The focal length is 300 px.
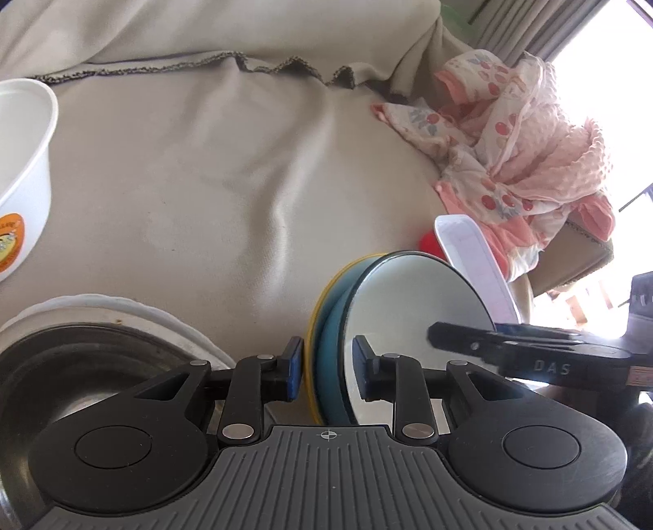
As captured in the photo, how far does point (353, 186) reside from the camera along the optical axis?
324 mm

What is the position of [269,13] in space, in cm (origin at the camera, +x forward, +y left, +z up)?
(32.0, 8.4, 37.0)

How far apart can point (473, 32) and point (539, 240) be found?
24.41 inches

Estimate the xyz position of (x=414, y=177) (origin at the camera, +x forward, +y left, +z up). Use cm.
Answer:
(41.4, -12.3, 13.2)

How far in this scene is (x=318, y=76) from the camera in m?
0.413

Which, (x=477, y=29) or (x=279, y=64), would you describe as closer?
(x=279, y=64)

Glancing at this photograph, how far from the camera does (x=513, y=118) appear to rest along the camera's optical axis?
1.261 feet

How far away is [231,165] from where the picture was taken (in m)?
0.251

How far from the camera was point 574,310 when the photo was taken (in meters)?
1.583

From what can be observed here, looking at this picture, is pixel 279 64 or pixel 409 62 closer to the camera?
pixel 279 64

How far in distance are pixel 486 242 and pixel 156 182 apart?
380 mm

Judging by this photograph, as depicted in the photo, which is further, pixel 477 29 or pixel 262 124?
pixel 477 29

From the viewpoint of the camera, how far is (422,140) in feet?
1.521

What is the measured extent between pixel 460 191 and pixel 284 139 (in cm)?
30.5

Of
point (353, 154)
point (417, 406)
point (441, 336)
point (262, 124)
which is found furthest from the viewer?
point (353, 154)

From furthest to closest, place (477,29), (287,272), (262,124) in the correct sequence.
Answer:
(477,29)
(262,124)
(287,272)

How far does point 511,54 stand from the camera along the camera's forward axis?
549 mm

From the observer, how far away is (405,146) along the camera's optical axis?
0.456m

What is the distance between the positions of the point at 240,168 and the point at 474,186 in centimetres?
36.9

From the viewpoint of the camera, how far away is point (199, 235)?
207 mm

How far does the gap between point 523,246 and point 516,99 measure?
0.248 meters

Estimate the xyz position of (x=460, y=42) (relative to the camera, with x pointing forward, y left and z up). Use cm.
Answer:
(48.9, -29.2, 50.2)

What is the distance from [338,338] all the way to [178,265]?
5.08 inches
